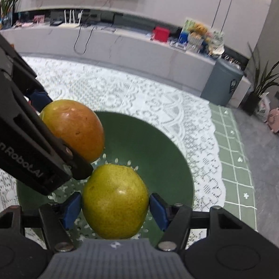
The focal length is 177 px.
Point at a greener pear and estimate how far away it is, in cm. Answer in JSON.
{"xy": [115, 201], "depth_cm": 12.1}
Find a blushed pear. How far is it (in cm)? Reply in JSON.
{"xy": [76, 128], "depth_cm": 13.6}
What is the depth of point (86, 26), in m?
1.35
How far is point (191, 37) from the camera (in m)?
1.22
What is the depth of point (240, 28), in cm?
101.0
